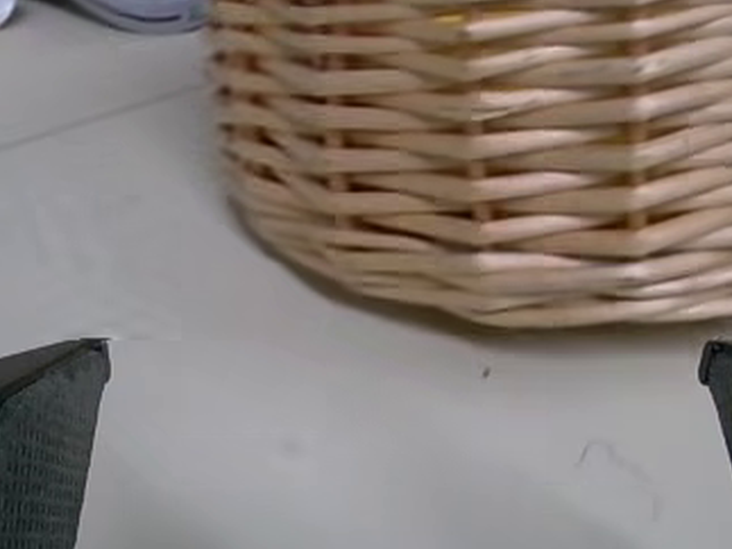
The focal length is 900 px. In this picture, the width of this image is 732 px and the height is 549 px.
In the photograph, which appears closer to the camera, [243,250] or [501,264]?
[501,264]

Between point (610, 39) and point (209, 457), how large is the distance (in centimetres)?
11.2

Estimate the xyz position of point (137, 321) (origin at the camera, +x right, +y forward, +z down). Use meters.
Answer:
(-0.057, 0.223, 0.012)

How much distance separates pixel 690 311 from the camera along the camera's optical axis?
0.197m

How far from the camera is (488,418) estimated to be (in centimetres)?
19.1

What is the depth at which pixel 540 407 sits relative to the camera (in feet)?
0.634

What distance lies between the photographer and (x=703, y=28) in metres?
0.168

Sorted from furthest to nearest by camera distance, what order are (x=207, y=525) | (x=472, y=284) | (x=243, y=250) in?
(x=243, y=250)
(x=472, y=284)
(x=207, y=525)

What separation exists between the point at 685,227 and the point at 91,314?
0.465ft

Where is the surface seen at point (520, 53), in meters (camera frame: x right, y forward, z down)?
(0.029, 0.172, -0.042)

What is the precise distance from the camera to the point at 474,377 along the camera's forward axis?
0.201 m

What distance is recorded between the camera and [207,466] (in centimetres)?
18.0

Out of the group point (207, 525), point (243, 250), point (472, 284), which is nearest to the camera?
point (207, 525)

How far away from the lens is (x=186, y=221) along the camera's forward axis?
0.265 metres

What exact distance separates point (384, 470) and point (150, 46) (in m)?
0.268

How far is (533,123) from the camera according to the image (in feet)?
0.584

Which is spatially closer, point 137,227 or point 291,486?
point 291,486

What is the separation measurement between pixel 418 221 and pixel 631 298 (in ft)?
0.160

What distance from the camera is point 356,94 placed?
7.52 inches

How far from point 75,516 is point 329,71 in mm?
123

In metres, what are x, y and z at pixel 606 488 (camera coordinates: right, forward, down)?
(0.046, 0.174, 0.042)

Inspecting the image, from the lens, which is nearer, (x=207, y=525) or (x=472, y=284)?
(x=207, y=525)
